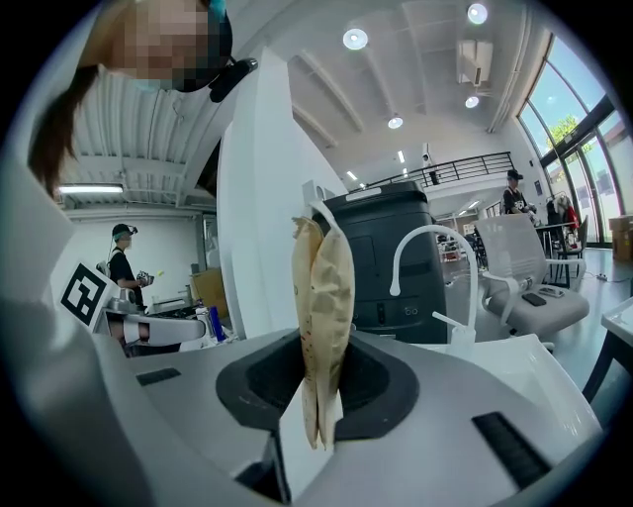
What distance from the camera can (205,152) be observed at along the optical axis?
1.43 m

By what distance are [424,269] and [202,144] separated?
2.44m

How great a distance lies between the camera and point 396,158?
474.1cm

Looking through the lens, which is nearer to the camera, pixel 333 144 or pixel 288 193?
pixel 288 193

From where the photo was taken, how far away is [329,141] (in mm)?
4770

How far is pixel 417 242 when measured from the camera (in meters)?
0.50

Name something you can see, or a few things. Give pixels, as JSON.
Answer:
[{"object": "pouch", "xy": [321, 307]}]

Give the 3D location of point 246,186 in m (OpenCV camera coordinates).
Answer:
(-0.241, -0.226, 0.445)

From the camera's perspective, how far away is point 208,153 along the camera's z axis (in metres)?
1.48

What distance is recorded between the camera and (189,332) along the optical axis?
0.15 meters

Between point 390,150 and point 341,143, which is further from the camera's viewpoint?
point 341,143

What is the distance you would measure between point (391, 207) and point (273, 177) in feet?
1.49

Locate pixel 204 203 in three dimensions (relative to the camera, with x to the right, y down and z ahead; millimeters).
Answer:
(-2494, -1108, 2690)

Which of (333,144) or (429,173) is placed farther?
(333,144)

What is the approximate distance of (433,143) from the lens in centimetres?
378.2

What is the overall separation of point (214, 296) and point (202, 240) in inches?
41.89

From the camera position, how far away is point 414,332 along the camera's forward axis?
1.619 ft

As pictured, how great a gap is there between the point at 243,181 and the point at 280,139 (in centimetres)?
27.5
